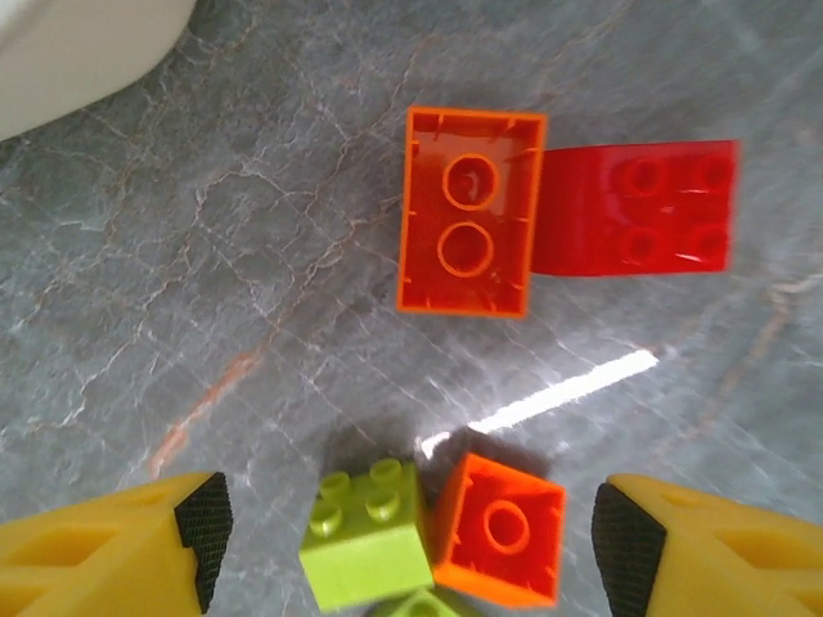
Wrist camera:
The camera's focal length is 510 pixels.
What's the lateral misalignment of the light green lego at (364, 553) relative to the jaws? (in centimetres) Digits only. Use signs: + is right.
-1.2
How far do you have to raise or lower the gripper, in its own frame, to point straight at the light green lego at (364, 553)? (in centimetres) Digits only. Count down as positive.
4.0
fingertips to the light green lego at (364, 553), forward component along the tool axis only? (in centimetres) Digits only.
1.9
